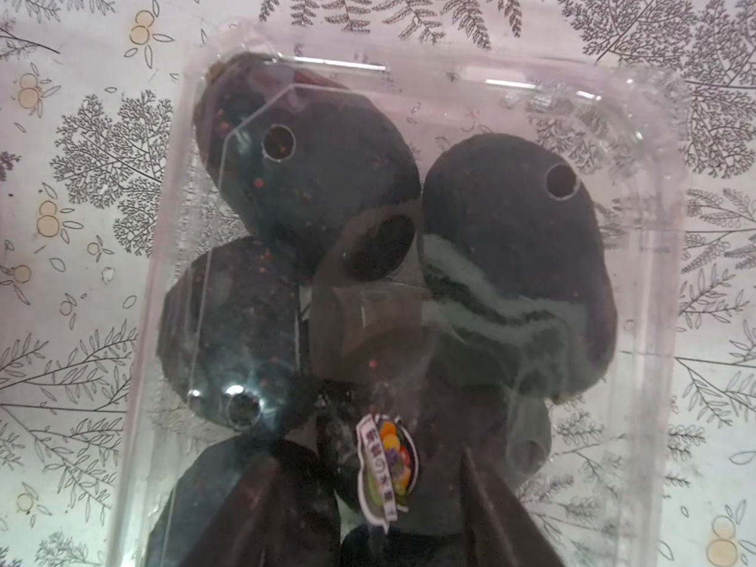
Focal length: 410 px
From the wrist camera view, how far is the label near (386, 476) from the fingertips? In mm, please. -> About 5 mm
